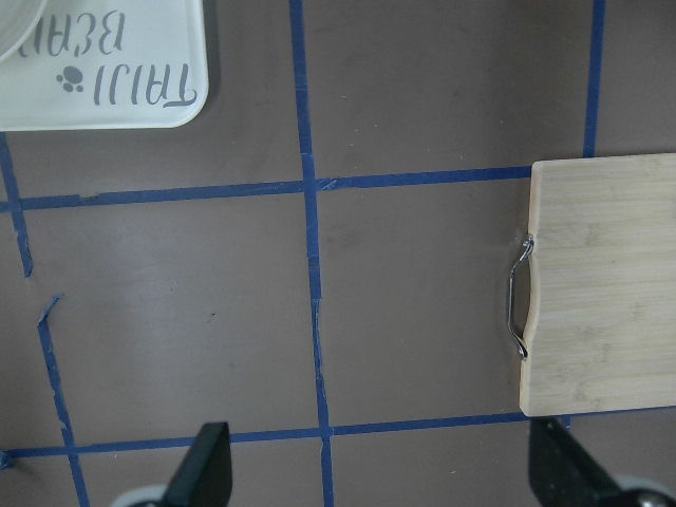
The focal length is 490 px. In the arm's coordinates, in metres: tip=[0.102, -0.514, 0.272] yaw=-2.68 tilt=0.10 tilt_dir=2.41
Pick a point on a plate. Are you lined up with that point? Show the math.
Plate: at (101, 63)
Going straight down, the gripper lands at: (342, 254)
Gap right in the picture ≈ -0.182 m
Gap up in the picture ≈ 0.161 m
Picture right, in the arm's axes = (cos(yaw), sin(yaw)) = (cos(-2.68), sin(-2.68)) = (-0.895, -0.445)
Picture up, in the arm's axes = (-sin(yaw), cos(yaw)) = (0.445, -0.895)
Move = gap right × picture right + gap up × picture up = -0.182 × (-0.895, -0.445) + 0.161 × (0.445, -0.895) = (0.235, -0.063) m
Goal = tip + move = (0.102, -0.514) + (0.235, -0.063) = (0.337, -0.577) m
Distance to move = √(0.235² + (-0.063)²) = 0.243 m
Lined up (within 0.02 m)? 0.243 ≥ 0.02, so no
